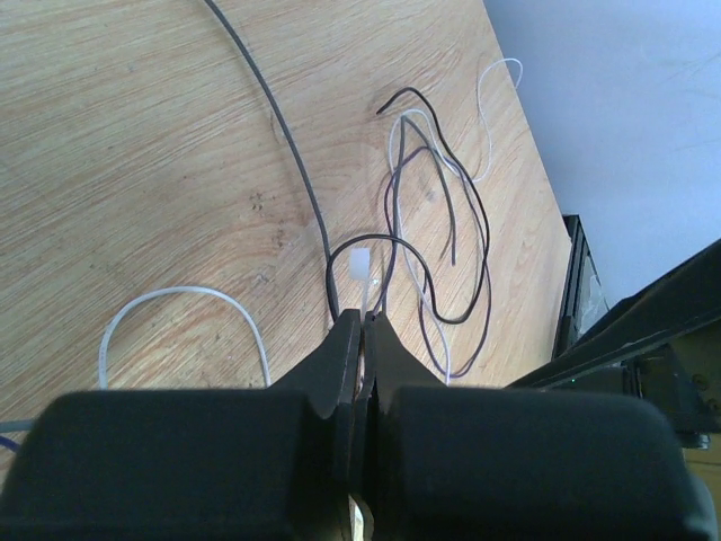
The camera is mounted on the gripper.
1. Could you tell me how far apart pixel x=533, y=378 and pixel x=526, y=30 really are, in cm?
55.5
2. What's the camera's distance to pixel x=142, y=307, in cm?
15.7
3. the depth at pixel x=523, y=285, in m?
0.467
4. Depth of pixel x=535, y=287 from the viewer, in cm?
49.5
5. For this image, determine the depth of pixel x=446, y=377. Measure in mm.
316
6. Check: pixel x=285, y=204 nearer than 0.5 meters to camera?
yes
